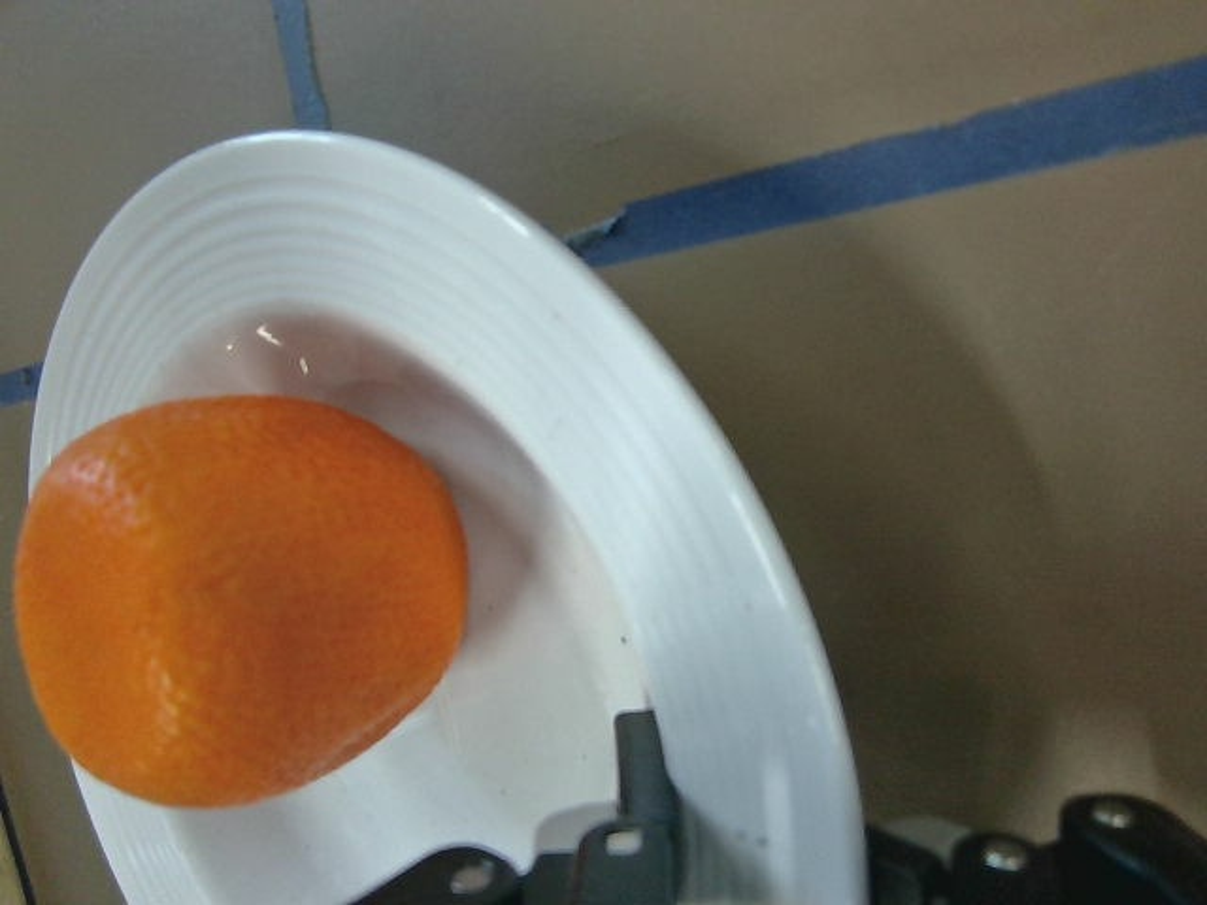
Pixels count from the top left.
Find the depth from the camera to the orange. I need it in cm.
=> 13.5
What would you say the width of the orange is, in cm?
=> 7.5
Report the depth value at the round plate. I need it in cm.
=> 14.5
